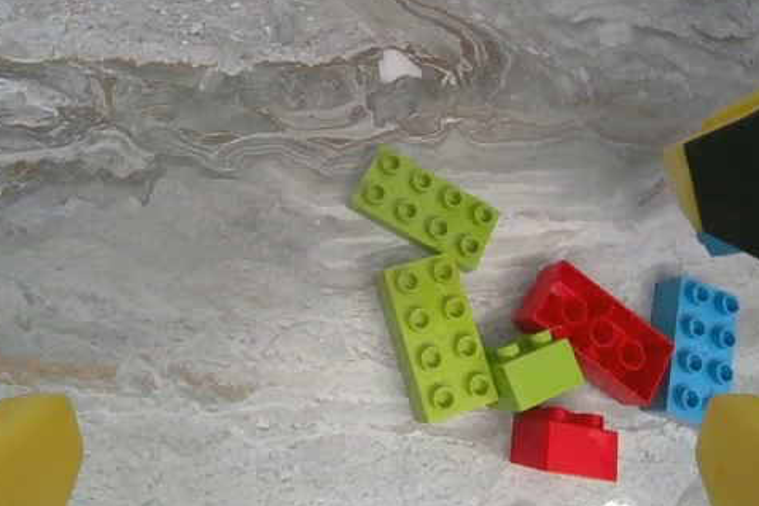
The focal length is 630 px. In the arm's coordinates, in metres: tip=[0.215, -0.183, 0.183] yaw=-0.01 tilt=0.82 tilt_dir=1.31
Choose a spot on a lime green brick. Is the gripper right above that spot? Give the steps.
Lime green brick: pixel (428, 317)
Spot straight below the gripper: (279, 421)
Offset right in the picture ≈ 0.056 m
Offset up in the picture ≈ 0.041 m
Picture right, in the arm's axes = (cos(yaw), sin(yaw)) = (cos(-0.01), sin(-0.01)) = (1.000, -0.010)
Picture up, in the arm's axes = (-sin(yaw), cos(yaw)) = (0.010, 1.000)
Move = offset right × picture right + offset up × picture up = 0.056 × (1.000, -0.010) + 0.041 × (0.010, 1.000) = (0.056, 0.040) m
Target = tip + move = (0.215, -0.183) + (0.056, 0.040) = (0.271, -0.143) m
Length of the move = √(0.056² + 0.040²) = 0.069 m
Lined up (within 0.02 m)? 0.069 ≥ 0.02, so no
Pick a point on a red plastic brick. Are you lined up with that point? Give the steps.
Red plastic brick: pixel (622, 354)
Spot straight below the gripper: (279, 421)
Offset right in the picture ≈ 0.149 m
Offset up in the picture ≈ 0.028 m
Picture right, in the arm's axes = (cos(yaw), sin(yaw)) = (cos(-0.01), sin(-0.01)) = (1.000, -0.010)
Picture up, in the arm's axes = (-sin(yaw), cos(yaw)) = (0.010, 1.000)
Move = offset right × picture right + offset up × picture up = 0.149 × (1.000, -0.010) + 0.028 × (0.010, 1.000) = (0.149, 0.027) m
Target = tip + move = (0.215, -0.183) + (0.149, 0.027) = (0.364, -0.156) m
Length of the move = √(0.149² + 0.027²) = 0.151 m
Lined up (within 0.02 m)? 0.151 ≥ 0.02, so no
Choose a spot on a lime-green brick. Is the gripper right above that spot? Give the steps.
Lime-green brick: pixel (535, 368)
Spot straight below the gripper: (279, 421)
Offset right in the picture ≈ 0.098 m
Offset up in the picture ≈ 0.020 m
Picture right, in the arm's axes = (cos(yaw), sin(yaw)) = (cos(-0.01), sin(-0.01)) = (1.000, -0.010)
Picture up, in the arm's axes = (-sin(yaw), cos(yaw)) = (0.010, 1.000)
Move = offset right × picture right + offset up × picture up = 0.098 × (1.000, -0.010) + 0.020 × (0.010, 1.000) = (0.098, 0.019) m
Target = tip + move = (0.215, -0.183) + (0.098, 0.019) = (0.313, -0.164) m
Length of the move = √(0.098² + 0.019²) = 0.100 m
Lined up (within 0.02 m)? 0.100 ≥ 0.02, so no
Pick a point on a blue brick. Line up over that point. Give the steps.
Blue brick: pixel (694, 312)
Spot straight below the gripper: (279, 421)
Offset right in the picture ≈ 0.187 m
Offset up in the picture ≈ 0.048 m
Picture right, in the arm's axes = (cos(yaw), sin(yaw)) = (cos(-0.01), sin(-0.01)) = (1.000, -0.010)
Picture up, in the arm's axes = (-sin(yaw), cos(yaw)) = (0.010, 1.000)
Move = offset right × picture right + offset up × picture up = 0.187 × (1.000, -0.010) + 0.048 × (0.010, 1.000) = (0.187, 0.046) m
Target = tip + move = (0.215, -0.183) + (0.187, 0.046) = (0.402, -0.137) m
Length of the move = √(0.187² + 0.046²) = 0.193 m
Lined up already (within 0.02 m)? 0.193 ≥ 0.02, so no
